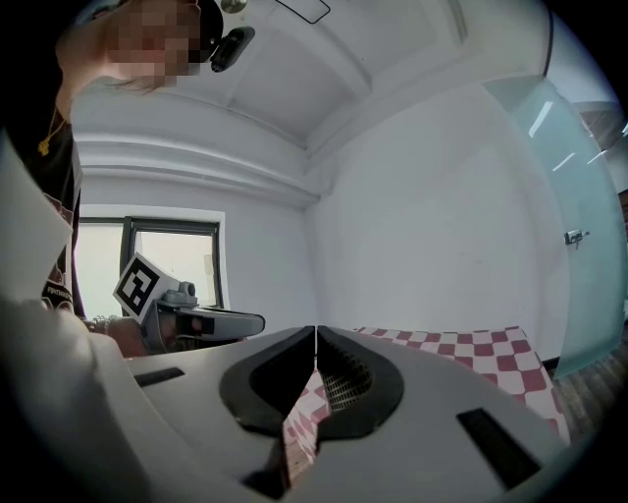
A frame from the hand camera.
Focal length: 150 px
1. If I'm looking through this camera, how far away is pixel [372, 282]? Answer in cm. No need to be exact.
About 132 cm
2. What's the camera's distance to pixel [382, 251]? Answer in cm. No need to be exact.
About 126 cm
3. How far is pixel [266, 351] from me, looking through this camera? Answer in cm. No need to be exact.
About 7 cm
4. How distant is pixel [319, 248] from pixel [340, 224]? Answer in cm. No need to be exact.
About 41 cm
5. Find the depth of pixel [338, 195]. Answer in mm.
About 1590 mm
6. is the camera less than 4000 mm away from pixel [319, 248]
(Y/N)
Y
